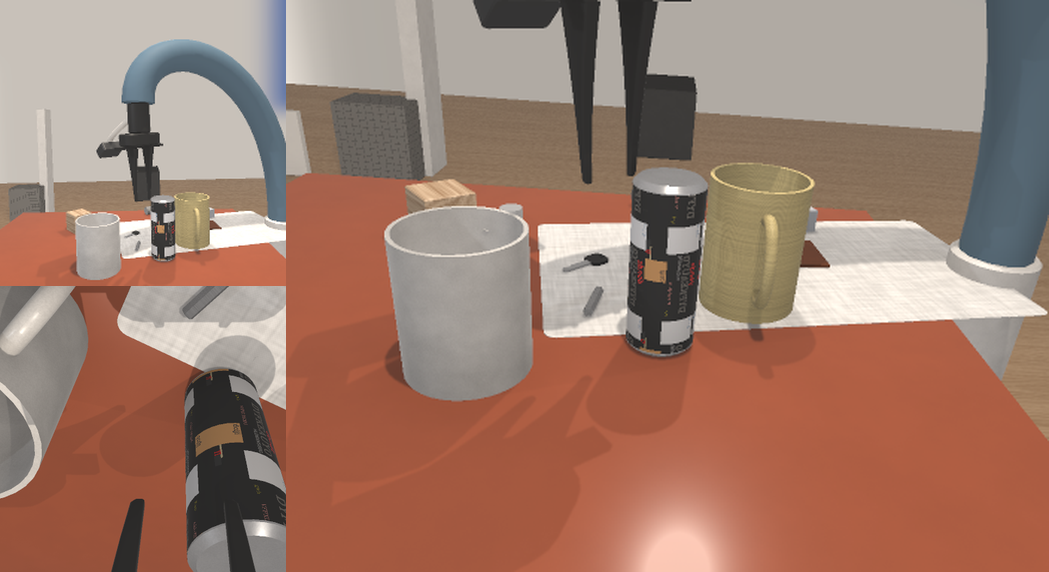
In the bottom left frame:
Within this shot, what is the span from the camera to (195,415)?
219mm

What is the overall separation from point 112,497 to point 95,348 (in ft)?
0.501

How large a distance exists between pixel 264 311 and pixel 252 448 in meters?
0.094

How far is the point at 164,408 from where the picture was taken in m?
0.275

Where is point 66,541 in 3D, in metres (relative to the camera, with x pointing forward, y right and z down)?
(0.395, -0.079, 0.118)

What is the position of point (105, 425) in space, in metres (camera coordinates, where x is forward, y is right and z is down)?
(0.290, -0.029, -0.002)

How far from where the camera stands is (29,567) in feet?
1.418

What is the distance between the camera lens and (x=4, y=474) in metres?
0.200

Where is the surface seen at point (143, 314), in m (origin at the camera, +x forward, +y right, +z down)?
(0.229, 0.000, -0.072)

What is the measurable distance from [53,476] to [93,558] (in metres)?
0.133

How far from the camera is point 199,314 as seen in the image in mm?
225

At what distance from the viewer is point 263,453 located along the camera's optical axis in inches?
7.13

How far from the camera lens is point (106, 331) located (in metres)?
0.239

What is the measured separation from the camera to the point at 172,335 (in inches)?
9.29

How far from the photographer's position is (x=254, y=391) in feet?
0.772
